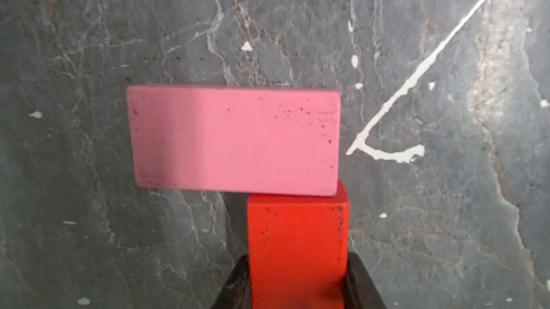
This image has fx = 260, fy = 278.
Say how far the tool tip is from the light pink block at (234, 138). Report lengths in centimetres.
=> 5.4 centimetres, roughly.
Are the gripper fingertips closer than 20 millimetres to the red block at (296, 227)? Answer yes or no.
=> No
